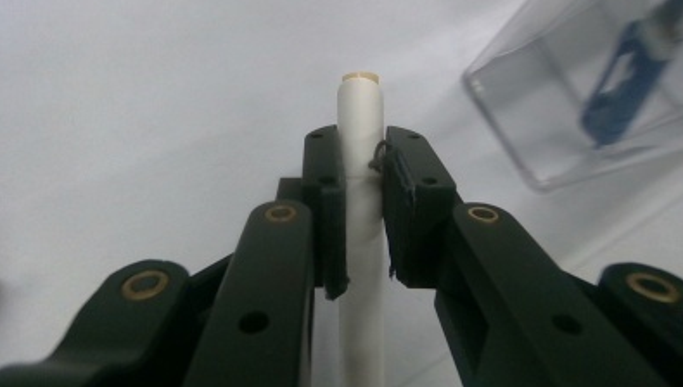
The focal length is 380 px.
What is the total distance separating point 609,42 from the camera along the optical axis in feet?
0.56

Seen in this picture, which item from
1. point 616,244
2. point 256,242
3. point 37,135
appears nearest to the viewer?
point 256,242

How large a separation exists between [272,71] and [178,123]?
40 mm

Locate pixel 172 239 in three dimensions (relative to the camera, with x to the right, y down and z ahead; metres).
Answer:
(-0.057, 0.015, 0.124)

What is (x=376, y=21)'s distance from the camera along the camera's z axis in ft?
0.51

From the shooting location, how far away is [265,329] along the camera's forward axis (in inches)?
2.19

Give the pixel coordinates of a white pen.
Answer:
[360, 99]

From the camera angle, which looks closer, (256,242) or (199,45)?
(256,242)

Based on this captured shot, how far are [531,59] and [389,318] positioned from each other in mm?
125

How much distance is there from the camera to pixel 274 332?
5.2 centimetres

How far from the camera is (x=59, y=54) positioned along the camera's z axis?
13.2 centimetres

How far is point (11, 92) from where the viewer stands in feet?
0.41

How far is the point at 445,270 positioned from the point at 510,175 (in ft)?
0.28

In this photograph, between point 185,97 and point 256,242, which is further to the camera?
point 185,97

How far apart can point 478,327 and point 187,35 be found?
0.455ft

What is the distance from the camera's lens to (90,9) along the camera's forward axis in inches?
5.39

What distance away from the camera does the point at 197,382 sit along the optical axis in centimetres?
4.5

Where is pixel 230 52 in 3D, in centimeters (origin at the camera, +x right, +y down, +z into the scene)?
(-4.2, -5.4, 14.2)
